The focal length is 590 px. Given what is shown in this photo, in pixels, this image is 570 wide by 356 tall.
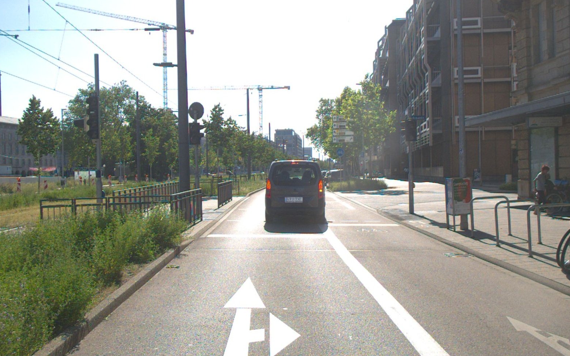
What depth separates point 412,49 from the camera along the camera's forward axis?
63169 mm

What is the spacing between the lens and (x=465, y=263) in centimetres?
1002

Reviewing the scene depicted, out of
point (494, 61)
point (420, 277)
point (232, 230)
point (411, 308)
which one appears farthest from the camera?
point (494, 61)

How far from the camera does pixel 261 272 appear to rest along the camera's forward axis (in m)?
9.01

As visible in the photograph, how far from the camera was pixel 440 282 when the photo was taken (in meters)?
8.27

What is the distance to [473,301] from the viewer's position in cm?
710

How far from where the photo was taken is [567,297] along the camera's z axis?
289 inches

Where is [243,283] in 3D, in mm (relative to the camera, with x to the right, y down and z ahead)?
(-582, 1398, 8164)

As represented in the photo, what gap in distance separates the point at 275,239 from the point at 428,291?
5.87 metres

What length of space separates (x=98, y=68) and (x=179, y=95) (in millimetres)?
2769

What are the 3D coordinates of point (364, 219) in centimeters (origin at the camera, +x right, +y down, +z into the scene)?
(252, 124, 1863)

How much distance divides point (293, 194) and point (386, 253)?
5826 millimetres

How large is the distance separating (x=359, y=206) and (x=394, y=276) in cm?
1687

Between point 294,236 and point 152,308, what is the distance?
24.4ft

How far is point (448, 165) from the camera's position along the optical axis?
52.7 meters

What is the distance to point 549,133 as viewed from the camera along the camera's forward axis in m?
23.4

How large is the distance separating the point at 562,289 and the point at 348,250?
451cm

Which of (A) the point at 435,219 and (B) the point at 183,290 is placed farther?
(A) the point at 435,219

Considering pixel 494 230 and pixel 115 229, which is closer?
pixel 115 229

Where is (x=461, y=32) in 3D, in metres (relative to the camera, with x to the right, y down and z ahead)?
(4.47, -3.50, 14.90)

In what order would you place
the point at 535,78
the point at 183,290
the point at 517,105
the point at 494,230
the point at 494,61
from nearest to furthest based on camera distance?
the point at 183,290
the point at 494,230
the point at 517,105
the point at 535,78
the point at 494,61

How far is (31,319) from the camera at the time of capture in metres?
4.11

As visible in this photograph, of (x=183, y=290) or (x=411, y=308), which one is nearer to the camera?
(x=411, y=308)
